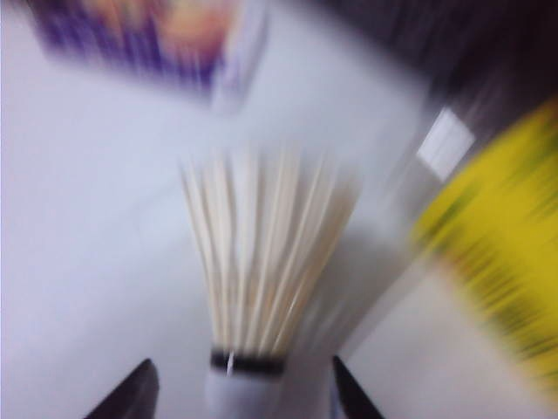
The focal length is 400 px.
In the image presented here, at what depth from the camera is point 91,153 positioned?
0.187m

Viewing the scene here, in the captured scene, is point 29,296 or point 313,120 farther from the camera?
point 313,120

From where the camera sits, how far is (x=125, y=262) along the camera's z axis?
166 mm

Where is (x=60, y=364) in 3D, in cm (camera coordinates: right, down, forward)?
(-8.3, 5.8, 14.7)

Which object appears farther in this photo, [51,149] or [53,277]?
[51,149]

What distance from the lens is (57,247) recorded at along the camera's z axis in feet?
0.546

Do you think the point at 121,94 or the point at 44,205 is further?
the point at 121,94

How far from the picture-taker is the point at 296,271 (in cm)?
13.0

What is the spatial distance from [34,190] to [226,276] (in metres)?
0.106

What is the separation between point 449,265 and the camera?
0.527 ft

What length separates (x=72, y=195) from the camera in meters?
0.177

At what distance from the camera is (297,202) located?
0.410 feet

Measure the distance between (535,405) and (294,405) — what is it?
9.6cm

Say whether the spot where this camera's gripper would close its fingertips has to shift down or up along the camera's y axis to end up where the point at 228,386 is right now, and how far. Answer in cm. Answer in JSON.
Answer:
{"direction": "down", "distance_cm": 2.1}

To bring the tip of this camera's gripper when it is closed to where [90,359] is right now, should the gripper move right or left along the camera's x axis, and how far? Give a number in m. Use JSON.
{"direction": "left", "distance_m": 0.064}

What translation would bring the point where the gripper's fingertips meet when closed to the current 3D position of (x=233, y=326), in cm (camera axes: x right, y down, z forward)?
(-0.8, 0.2, 3.6)

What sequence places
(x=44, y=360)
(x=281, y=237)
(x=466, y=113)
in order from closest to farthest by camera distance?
(x=281, y=237) < (x=44, y=360) < (x=466, y=113)

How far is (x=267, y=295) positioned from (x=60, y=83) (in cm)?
16.0

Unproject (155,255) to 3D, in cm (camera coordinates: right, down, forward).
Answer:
(-5.5, 2.0, 16.9)

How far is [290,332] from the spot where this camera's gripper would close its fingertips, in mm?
39

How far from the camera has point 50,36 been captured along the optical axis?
21.2 cm

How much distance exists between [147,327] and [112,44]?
14.9 centimetres

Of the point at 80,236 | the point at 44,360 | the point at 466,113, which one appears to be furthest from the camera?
the point at 466,113

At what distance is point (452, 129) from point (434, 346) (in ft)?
0.357

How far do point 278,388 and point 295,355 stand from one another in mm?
25

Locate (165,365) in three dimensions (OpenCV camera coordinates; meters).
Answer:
(-0.045, 0.059, 0.150)

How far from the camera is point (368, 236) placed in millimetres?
181
